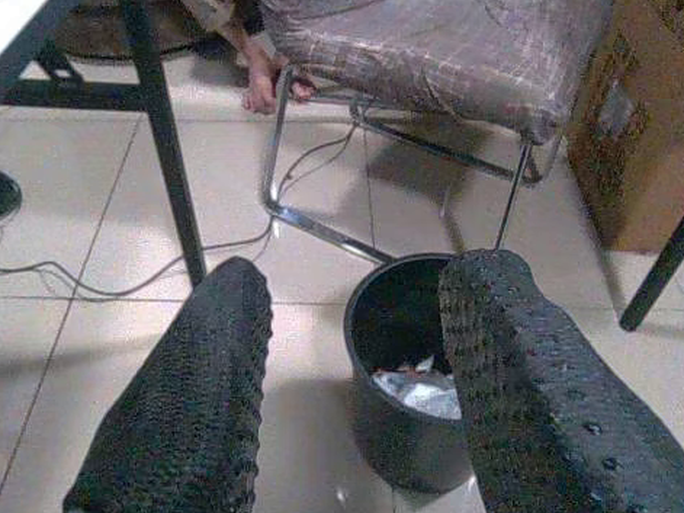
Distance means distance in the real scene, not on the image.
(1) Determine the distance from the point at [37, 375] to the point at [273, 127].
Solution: 56.5 centimetres.
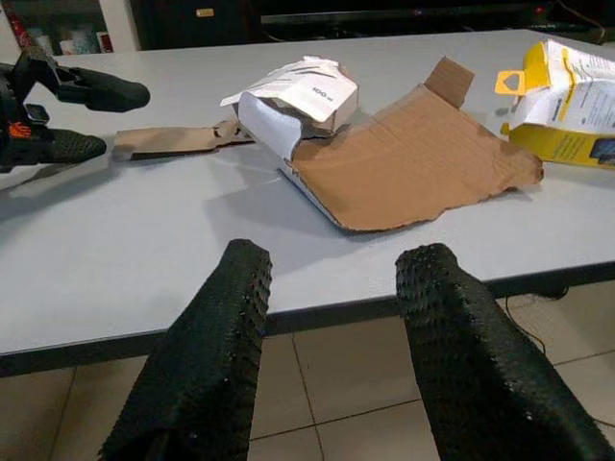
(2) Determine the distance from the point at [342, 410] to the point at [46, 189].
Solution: 77.3 centimetres.
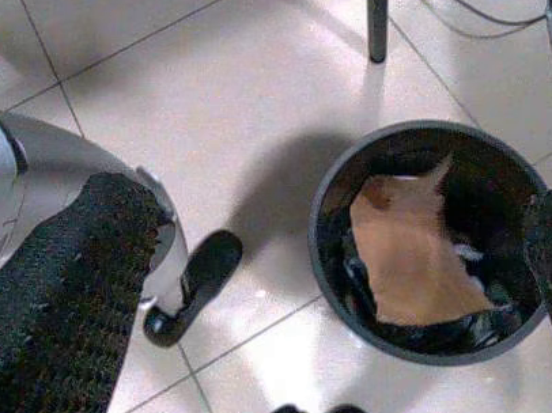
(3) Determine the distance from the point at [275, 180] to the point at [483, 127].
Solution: 32.3 centimetres.
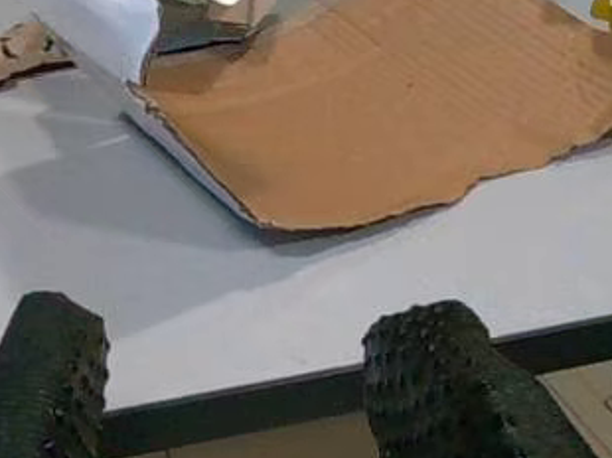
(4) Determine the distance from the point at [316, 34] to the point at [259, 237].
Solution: 13.2 centimetres.
